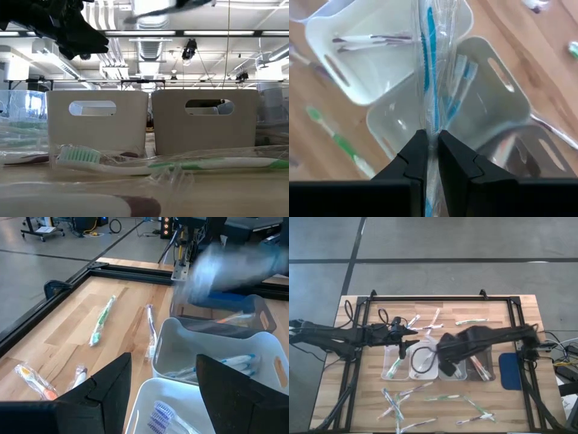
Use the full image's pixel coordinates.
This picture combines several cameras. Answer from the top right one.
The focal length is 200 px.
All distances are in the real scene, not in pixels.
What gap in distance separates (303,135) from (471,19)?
32.9 centimetres

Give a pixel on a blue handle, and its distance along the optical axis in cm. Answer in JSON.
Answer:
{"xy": [430, 36], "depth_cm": 10.2}

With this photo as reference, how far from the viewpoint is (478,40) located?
0.261 meters

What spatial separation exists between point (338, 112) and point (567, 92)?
0.395 m

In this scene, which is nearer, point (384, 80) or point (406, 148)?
point (406, 148)

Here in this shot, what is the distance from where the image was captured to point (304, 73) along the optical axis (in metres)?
0.320

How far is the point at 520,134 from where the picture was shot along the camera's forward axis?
35.1 centimetres

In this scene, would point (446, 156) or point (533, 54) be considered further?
point (533, 54)

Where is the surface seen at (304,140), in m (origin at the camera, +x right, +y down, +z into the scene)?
(-0.227, 0.056, 0.329)

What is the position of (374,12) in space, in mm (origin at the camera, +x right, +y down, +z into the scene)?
(-93, -151, 303)

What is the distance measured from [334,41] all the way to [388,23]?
89 millimetres

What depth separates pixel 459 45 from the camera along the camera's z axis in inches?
10.39

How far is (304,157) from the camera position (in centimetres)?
33.0

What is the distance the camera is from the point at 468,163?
7.1cm

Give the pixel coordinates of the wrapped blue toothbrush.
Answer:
[430, 123]

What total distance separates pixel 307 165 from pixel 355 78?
0.587ft

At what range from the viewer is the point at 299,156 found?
0.330m

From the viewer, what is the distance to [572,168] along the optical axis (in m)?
0.362

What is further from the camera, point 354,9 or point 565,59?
point 565,59
